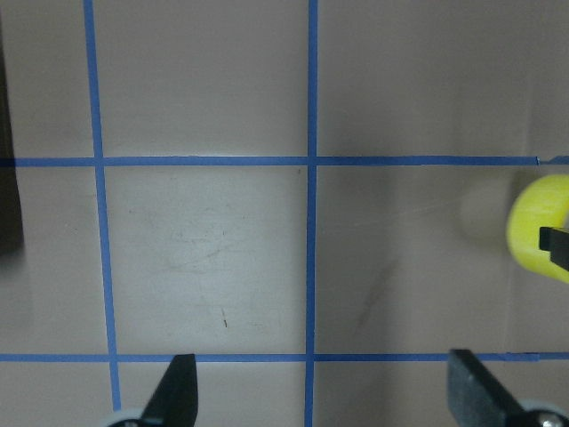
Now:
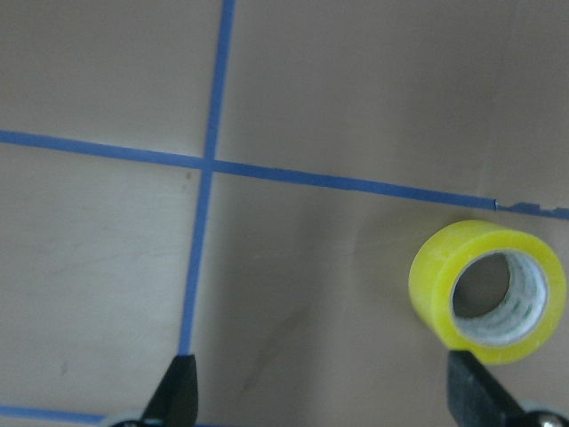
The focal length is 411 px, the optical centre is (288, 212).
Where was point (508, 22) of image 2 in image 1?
[530, 17]
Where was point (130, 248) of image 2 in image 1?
[262, 230]
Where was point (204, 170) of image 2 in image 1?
[309, 165]
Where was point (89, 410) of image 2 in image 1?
[245, 353]
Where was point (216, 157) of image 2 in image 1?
[317, 154]
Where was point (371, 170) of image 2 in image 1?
[436, 147]
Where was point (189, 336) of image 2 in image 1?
[313, 290]
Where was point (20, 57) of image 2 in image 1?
[171, 103]
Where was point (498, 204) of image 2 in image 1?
[539, 159]
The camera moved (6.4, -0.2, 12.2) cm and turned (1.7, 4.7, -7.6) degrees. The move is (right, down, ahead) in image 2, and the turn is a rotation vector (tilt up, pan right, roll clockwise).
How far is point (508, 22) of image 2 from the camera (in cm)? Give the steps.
Same point in image 1: (530, 17)
Lens distortion: small
Without the rotation = (530, 17) rotated by (-1.7, -4.7, 7.6) degrees = (505, 69)
Shift in y = 69 - 22 = 47 px
Pixels from centre = 69 - 212 = -143 px
Depth = (focal length × move down - pixels from centre × move ahead) / shift = (411 × (-0.2) - (-143) × 12.2) / 47 = (-82.2 - (-1744.6)) / 47 = 1662.4 / 47 = 35.4 cm
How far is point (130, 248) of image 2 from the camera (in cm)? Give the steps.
Same point in image 1: (262, 230)
Lens distortion: small
Without the rotation = (262, 230) rotated by (-1.7, -4.7, 7.6) degrees = (225, 237)
Shift in x = 225 - 130 = 95 px
Pixels from centre = 225 - 288 = -63 px
Depth = (focal length × move right - pixels from centre × move ahead) / shift = (411 × 6.4 - (-63) × 12.2) / 95 = (2630.4 - (-768.6)) / 95 = 3399 / 95 = 35.8 cm
